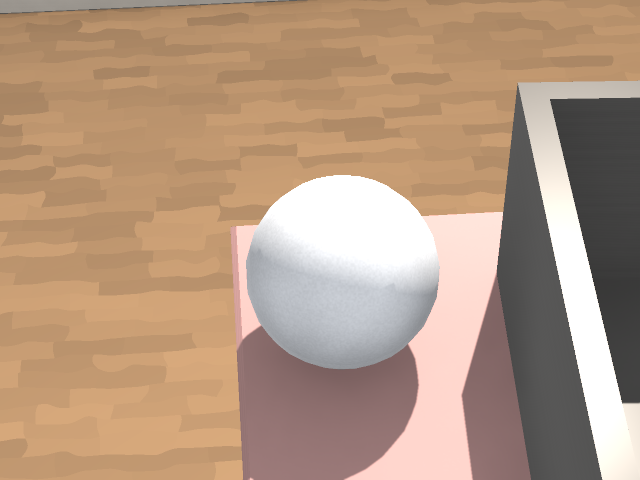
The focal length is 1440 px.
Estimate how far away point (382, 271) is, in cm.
39.6
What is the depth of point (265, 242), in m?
0.406
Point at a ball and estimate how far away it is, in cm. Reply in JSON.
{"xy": [342, 272], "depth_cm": 39.3}
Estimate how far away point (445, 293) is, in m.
0.456
